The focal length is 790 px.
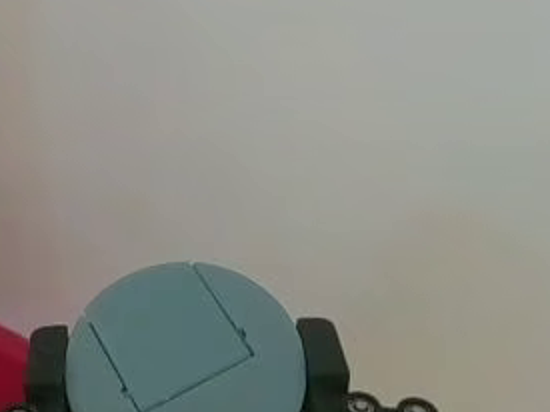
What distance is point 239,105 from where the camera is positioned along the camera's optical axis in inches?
12.75

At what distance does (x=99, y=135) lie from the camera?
35.5 centimetres

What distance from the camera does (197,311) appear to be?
165 millimetres

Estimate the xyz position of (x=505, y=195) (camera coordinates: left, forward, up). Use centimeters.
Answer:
(-8.1, 29.8, 0.4)

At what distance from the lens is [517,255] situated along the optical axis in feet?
0.997

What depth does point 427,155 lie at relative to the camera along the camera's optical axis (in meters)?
0.303

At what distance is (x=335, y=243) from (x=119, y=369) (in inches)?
7.20

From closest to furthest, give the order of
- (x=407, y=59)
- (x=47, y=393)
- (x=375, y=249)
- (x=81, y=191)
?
(x=47, y=393) → (x=407, y=59) → (x=375, y=249) → (x=81, y=191)

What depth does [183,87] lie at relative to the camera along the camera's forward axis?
1.084 feet

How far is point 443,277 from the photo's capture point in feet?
1.043

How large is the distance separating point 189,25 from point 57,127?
0.292 ft

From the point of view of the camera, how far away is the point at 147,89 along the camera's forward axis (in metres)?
0.337

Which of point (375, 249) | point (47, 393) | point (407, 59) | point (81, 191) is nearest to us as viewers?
point (47, 393)

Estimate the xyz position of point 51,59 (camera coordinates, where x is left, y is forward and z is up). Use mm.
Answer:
(103, 351, 68)

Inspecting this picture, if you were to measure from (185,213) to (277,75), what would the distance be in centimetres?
7.9

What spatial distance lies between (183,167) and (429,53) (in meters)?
0.116

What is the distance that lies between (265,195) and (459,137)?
0.082 m

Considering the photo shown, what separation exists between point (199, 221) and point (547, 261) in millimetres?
140

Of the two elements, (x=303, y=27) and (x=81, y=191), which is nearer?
(x=303, y=27)

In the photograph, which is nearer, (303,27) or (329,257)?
(303,27)

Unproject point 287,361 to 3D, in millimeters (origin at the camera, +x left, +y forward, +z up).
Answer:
(-2, 162, -31)

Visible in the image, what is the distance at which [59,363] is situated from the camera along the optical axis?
6.18 inches
